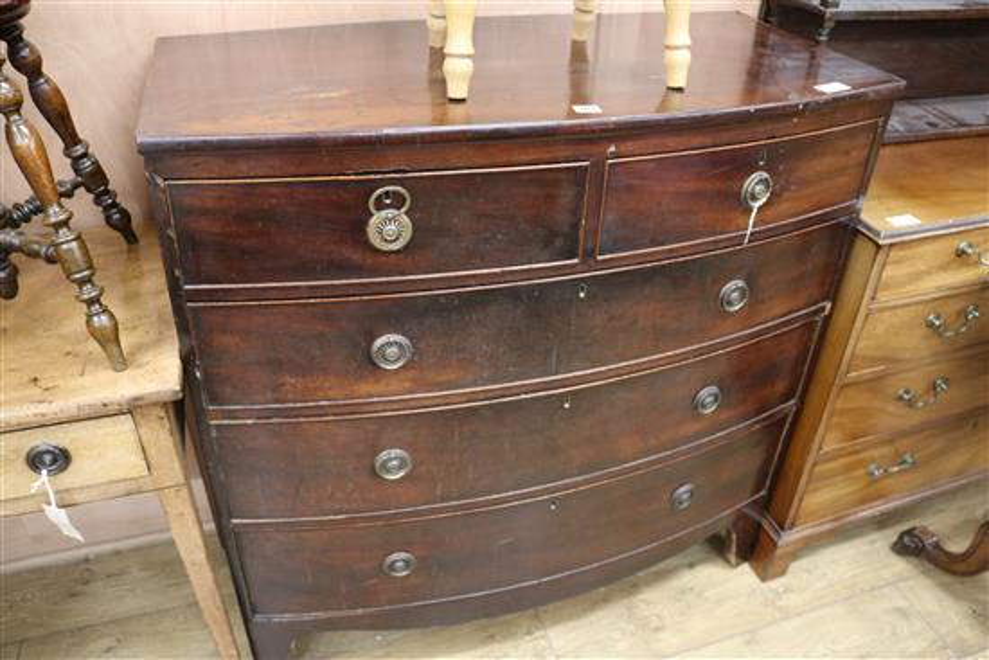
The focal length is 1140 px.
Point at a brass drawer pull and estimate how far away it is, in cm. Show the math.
Location: (389, 220)
Endpoints: (389, 250), (391, 186)
Size in pixels = sqrt((391 - 389)^2 + (250 - 186)^2) = 64 px
True size ≈ 8.5 cm
Distance from the camera = focal length * true size / size in pixels = 1140 * 8.5 / 64 = 151.4 cm
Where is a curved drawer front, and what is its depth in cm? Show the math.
Location: (502, 328)
Endpoints: (205, 371), (831, 279)
Size in pixels = sqrt((831 - 205)^2 + (371 - 279)^2) = 633 px
True size ≈ 91.7 cm
Distance from the camera = focal length * true size / size in pixels = 1140 * 91.7 / 633 = 165.1 cm
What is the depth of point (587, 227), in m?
1.586
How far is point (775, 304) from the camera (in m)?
1.855
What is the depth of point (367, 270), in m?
1.540
